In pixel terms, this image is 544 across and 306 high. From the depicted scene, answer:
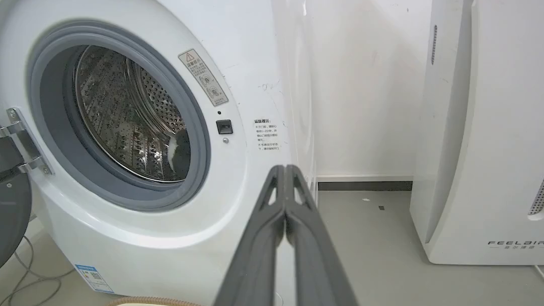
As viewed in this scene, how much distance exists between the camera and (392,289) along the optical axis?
0.583 meters

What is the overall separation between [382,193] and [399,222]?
154 millimetres

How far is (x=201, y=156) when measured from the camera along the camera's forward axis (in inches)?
15.90

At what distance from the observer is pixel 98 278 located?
0.634 m

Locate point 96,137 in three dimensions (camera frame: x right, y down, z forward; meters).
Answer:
(-0.391, -0.034, 0.559)

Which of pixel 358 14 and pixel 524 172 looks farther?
pixel 358 14

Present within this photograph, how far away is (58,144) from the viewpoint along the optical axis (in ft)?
1.551

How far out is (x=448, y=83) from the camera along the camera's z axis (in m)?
0.455

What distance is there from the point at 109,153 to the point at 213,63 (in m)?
0.400

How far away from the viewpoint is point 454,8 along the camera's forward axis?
412 millimetres

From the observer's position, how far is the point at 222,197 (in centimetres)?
43.8

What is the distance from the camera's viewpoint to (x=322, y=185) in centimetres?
96.1

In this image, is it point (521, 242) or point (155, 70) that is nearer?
point (155, 70)

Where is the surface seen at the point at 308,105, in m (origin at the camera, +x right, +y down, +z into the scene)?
(0.098, -0.128, 0.661)

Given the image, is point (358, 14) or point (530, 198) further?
point (358, 14)

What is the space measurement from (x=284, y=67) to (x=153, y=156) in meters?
0.490

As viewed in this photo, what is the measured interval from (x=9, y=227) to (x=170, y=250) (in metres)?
0.306

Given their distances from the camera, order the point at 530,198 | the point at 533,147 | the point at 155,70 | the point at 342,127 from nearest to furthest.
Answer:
the point at 155,70 → the point at 533,147 → the point at 530,198 → the point at 342,127

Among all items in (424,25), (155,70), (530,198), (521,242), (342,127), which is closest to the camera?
(155,70)

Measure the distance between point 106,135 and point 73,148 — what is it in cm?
8.7

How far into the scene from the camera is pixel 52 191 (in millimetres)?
520

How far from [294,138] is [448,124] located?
0.338 meters

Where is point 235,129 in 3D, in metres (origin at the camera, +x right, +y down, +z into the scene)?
(-0.053, -0.036, 0.370)
